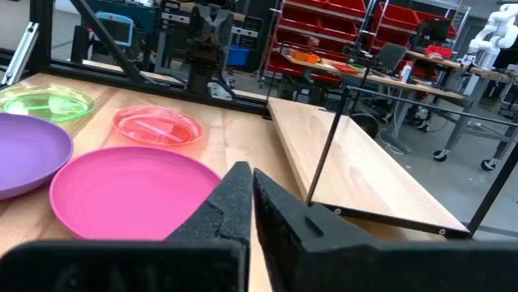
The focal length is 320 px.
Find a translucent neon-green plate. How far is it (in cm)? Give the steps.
Pixel: (52, 102)
Endpoints: (1, 92), (91, 111)
Apparent size = sqrt((91 - 1)**2 + (111 - 92)**2) = 92 px
Physical size ~ 16.0 cm
Distance = focal length * physical size / apparent size = 320 * 16.0 / 92 = 55.7 cm
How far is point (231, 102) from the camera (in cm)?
74.4
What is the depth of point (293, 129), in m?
0.576
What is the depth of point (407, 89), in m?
2.947
